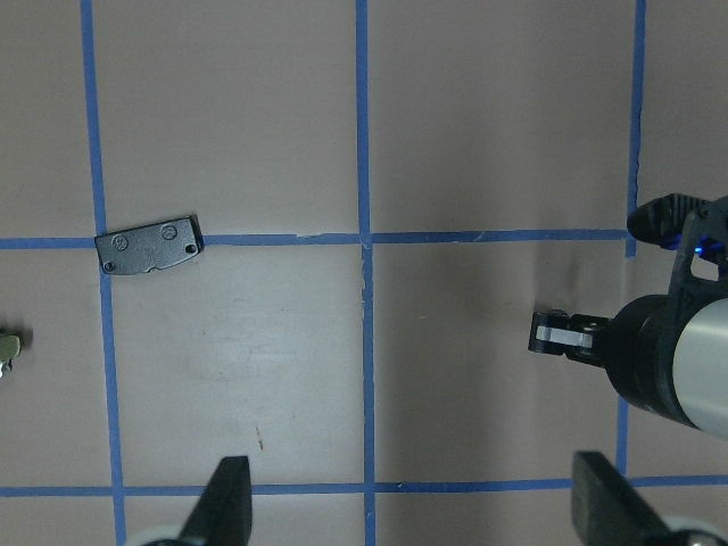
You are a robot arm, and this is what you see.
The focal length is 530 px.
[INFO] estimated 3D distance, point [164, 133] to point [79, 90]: 8.3 centimeters
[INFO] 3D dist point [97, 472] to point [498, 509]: 38.7 centimeters
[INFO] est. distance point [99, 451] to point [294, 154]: 33.5 centimeters
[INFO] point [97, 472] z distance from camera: 50.3 centimeters
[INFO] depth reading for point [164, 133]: 46.8 centimeters
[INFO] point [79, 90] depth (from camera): 46.3 centimeters
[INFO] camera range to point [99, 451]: 50.0 centimeters
